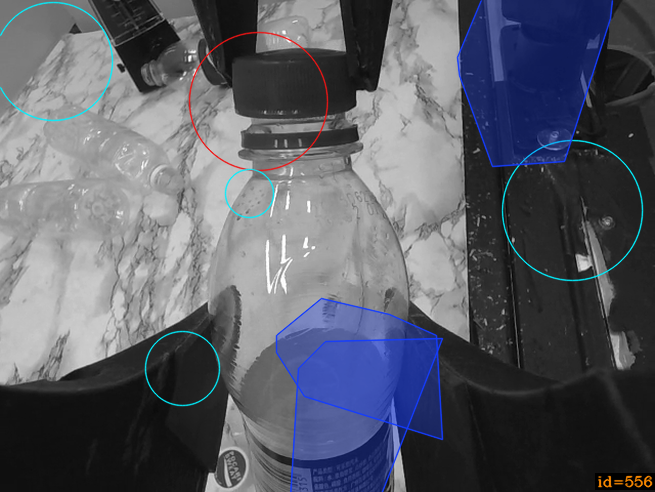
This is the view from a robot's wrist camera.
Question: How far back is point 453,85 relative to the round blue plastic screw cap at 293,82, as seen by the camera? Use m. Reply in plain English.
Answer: Estimated 0.368 m.

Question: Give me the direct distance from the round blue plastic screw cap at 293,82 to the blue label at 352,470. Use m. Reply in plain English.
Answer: Around 0.100 m.

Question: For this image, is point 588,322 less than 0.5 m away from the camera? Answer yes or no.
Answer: Yes.

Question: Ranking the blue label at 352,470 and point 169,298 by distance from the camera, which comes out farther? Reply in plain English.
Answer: Looks like point 169,298.

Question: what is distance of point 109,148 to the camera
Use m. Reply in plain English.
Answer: Depth: 0.437 m.

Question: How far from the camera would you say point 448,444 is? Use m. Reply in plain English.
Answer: It's 0.072 m away.

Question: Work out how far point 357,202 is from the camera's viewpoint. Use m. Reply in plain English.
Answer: Roughly 0.101 m.

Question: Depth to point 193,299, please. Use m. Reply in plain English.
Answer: Estimated at 0.380 m.

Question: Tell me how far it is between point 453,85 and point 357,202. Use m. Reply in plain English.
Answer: roughly 0.417 m

